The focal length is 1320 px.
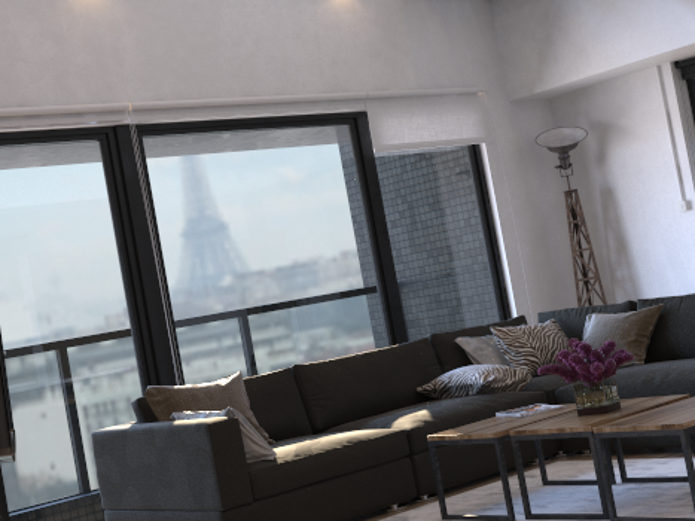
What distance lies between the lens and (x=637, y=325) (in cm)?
690

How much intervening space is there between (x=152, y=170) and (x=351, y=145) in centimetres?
140

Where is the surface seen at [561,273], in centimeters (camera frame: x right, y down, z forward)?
(141, 8, 867)

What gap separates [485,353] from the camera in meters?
7.19

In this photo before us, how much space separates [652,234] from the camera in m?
8.32

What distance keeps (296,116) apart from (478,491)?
254 cm

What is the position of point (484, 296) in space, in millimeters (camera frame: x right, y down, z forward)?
(860, 228, 8296)

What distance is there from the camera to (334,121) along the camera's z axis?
7.68 metres

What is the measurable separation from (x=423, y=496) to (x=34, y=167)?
2453 millimetres

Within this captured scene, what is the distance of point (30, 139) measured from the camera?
642 cm

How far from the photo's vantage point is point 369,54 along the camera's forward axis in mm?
7844

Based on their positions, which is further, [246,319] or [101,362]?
[246,319]

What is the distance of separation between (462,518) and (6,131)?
2.85 meters

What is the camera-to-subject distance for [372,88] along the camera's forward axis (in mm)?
7823

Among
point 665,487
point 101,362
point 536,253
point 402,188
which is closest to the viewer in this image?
point 665,487

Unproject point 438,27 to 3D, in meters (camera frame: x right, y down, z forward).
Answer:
(0.57, -1.46, 8.25)

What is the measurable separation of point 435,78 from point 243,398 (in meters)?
2.87

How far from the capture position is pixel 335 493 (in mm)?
5689

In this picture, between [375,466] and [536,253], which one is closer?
[375,466]

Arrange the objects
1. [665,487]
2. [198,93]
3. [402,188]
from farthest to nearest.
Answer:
[402,188] → [198,93] → [665,487]

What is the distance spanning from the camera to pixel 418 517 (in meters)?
5.62

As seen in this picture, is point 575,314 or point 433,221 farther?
point 433,221

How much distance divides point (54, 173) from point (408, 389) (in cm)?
213
